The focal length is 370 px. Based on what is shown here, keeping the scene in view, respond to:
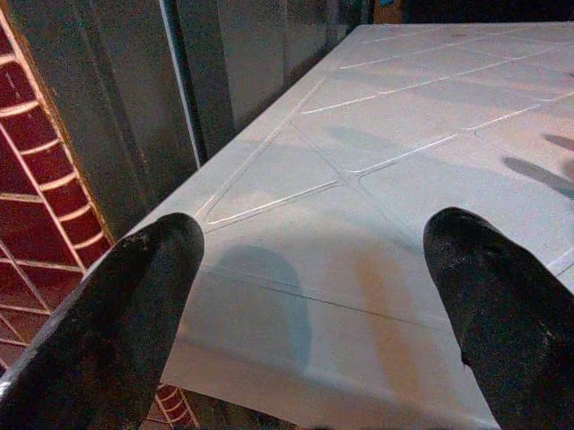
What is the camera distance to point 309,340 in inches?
4.83

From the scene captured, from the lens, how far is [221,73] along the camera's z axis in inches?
10.72

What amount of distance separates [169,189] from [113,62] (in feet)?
0.303

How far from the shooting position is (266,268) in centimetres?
15.1

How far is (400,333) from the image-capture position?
12.4 centimetres

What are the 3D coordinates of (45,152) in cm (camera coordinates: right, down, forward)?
(-11.5, -3.1, 17.2)

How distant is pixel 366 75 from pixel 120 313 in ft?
1.278

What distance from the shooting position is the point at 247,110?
30.9cm

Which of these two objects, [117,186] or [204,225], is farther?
[117,186]

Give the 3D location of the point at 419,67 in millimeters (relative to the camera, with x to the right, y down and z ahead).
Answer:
(153, -174, 422)

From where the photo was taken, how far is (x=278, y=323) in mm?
129

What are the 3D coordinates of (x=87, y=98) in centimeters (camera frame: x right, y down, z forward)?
(-10.3, -6.1, 18.7)

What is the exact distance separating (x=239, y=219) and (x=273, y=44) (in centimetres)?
23.7

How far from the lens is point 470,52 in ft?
1.586

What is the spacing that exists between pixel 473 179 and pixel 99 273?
7.83 inches

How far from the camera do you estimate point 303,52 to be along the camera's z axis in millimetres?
438

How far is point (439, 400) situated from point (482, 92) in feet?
1.049

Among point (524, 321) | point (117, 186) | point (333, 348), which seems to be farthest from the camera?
point (117, 186)

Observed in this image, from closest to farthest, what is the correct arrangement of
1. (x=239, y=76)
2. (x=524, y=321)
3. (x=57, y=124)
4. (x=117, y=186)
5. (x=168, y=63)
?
(x=524, y=321)
(x=57, y=124)
(x=117, y=186)
(x=168, y=63)
(x=239, y=76)

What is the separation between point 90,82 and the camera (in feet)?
0.616

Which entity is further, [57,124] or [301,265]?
[57,124]

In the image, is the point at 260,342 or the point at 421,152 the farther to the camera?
the point at 421,152
